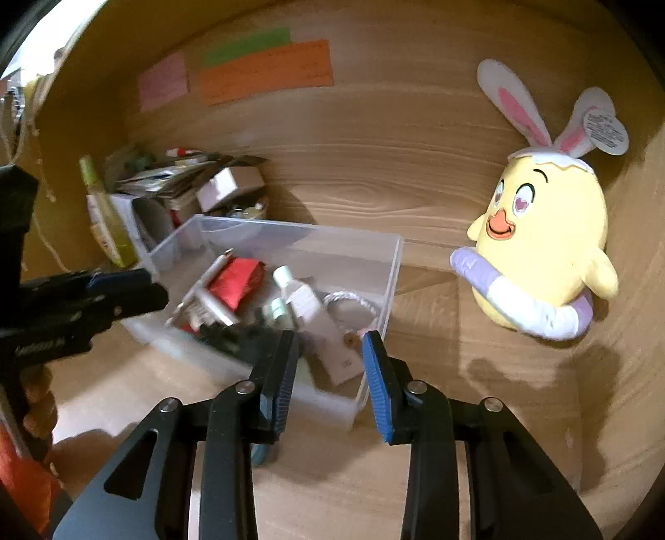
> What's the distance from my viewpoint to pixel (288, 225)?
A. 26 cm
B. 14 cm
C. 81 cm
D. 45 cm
A
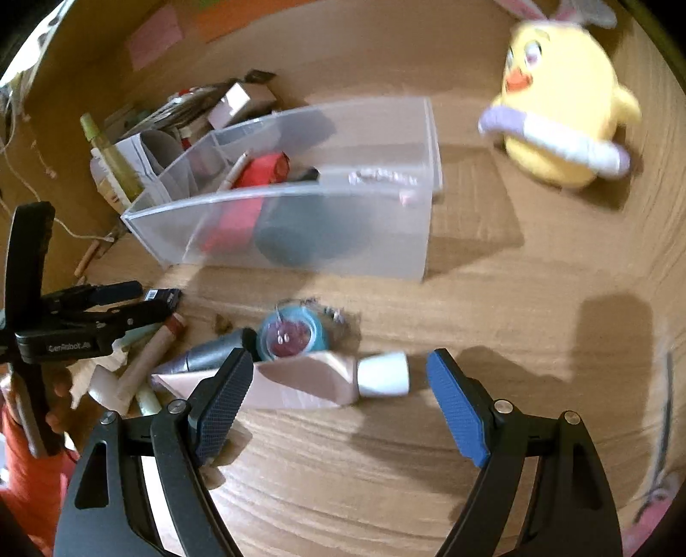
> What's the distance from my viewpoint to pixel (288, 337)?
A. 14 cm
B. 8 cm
A
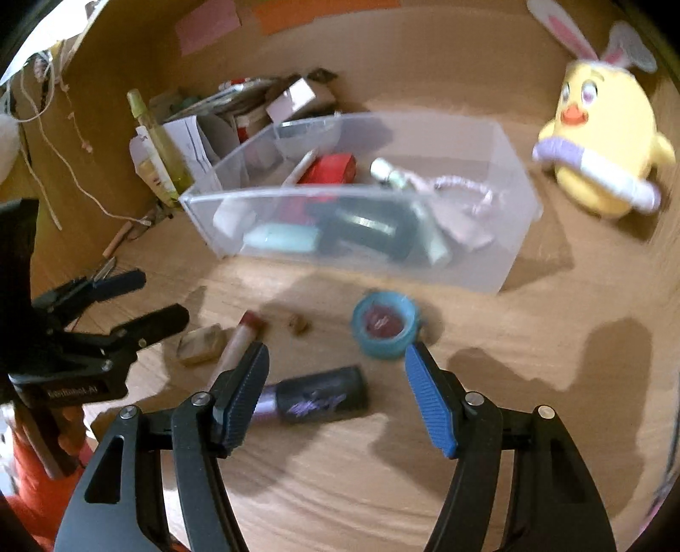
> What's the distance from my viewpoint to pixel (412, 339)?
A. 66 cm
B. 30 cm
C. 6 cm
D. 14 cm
D
